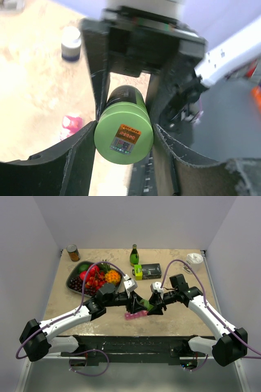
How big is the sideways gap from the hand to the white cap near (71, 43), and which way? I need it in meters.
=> 0.147m to the left.
